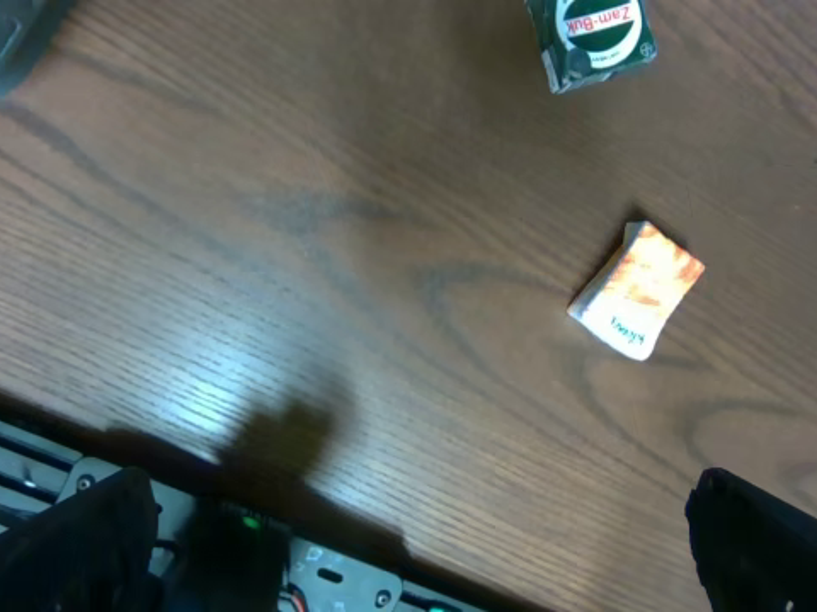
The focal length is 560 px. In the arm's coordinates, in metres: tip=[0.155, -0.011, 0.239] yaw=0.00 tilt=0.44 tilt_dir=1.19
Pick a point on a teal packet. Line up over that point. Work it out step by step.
Teal packet: pixel (596, 41)
Spot straight below the gripper: (345, 339)
Gap right in the picture: about 0.143 m
Gap up in the picture: about 0.178 m
Picture right, in the arm's axes = (cos(yaw), sin(yaw)) = (cos(0.00), sin(0.00)) = (1.000, 0.000)
Picture up, in the arm's axes = (-sin(yaw), cos(yaw)) = (0.000, 1.000)
Move = gap right * picture right + gap up * picture up = 0.143 * (1.000, 0.000) + 0.178 * (0.000, 1.000) = (0.143, 0.178) m
Target = tip + move = (0.155, -0.011) + (0.143, 0.178) = (0.298, 0.167) m
Distance to move = sqrt(0.143^2 + 0.178^2) = 0.228 m
Lined up already (within 0.02 m)? 0.228 >= 0.02, so no
